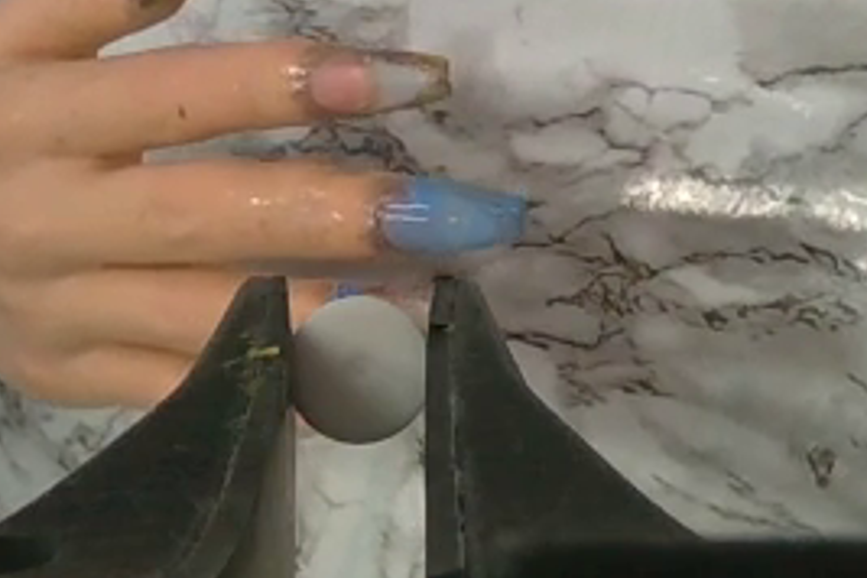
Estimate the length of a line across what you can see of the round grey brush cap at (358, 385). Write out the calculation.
Actual size: about 1.6 cm
Edge pixels: (358, 297), (358, 443)
Size in pixels = 443 - 297 = 146 px
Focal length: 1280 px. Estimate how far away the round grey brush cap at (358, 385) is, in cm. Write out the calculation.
Depth = focal length * actual size / size in pixels = 1280 * 1.6 / 146 = 14.0 cm
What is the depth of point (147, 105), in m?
0.217
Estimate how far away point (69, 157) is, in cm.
23.4
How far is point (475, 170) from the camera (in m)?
0.287
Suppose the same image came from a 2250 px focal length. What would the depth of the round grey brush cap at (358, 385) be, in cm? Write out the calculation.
Depth = focal length * actual size / size in pixels = 2250 * 1.6 / 146 = 24.7 cm
